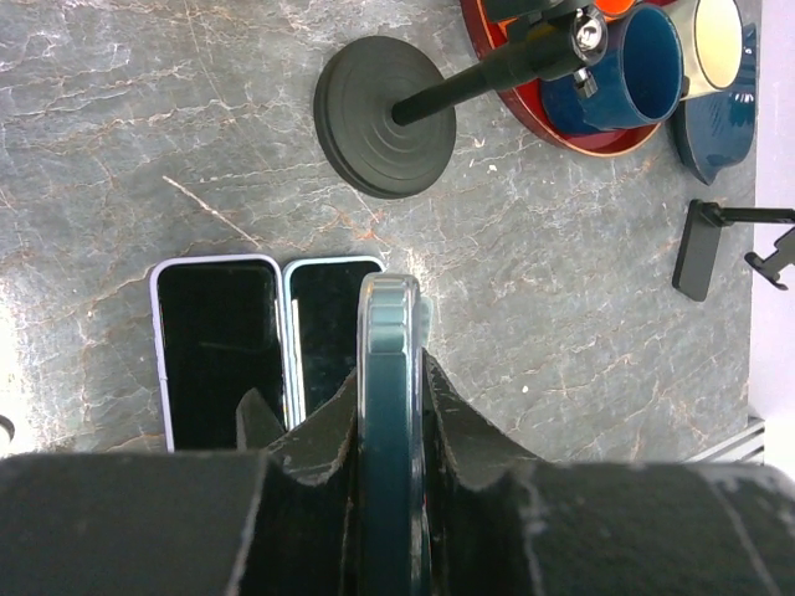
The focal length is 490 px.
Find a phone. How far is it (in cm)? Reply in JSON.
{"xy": [216, 307], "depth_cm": 29.0}
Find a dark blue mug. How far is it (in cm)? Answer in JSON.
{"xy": [639, 75], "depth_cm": 42.2}
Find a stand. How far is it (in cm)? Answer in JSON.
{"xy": [708, 217], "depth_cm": 58.9}
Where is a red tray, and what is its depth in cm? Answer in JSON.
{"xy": [523, 99], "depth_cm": 39.4}
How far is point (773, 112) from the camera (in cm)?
68.0
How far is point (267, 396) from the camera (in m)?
0.31
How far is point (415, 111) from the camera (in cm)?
31.8
